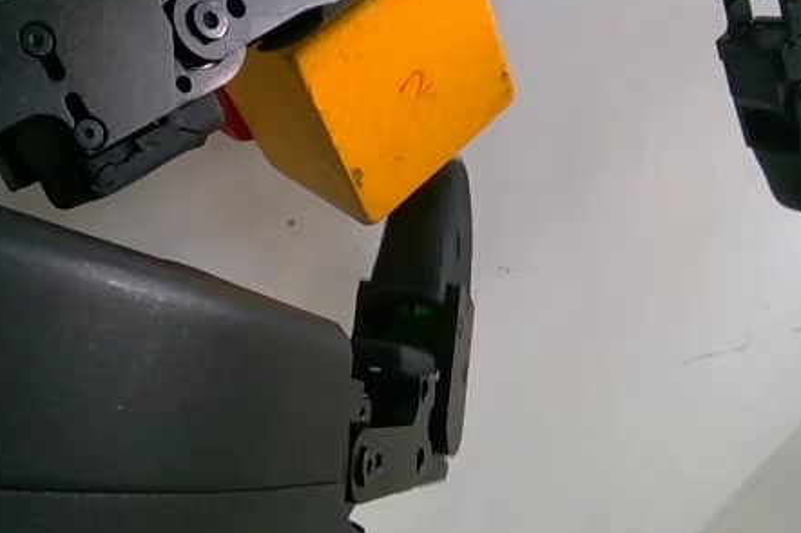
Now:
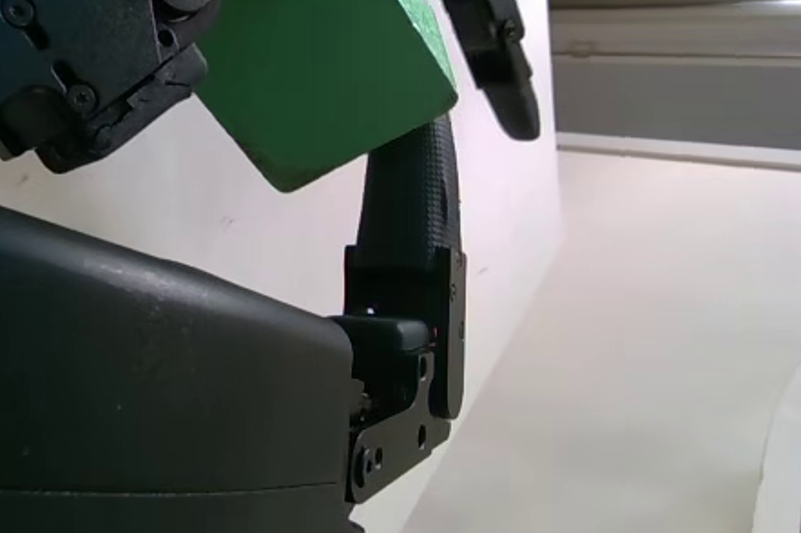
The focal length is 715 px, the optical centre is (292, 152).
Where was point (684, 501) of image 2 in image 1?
out of view
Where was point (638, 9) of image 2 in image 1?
out of view
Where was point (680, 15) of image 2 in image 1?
out of view
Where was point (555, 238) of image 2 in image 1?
out of view
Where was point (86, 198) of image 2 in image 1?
[360, 238]
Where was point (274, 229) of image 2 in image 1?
[565, 275]
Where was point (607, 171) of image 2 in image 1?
out of view
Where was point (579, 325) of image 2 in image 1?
out of view
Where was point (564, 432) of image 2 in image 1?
out of view
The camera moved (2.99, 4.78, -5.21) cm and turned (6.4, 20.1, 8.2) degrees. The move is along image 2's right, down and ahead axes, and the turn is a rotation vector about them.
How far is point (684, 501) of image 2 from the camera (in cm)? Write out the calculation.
Same point in image 1: out of view, so can't triangulate
Depth by eye ≈ 63.9 cm
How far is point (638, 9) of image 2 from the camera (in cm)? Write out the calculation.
Same point in image 1: out of view, so can't triangulate
Depth by eye ≈ 110.2 cm
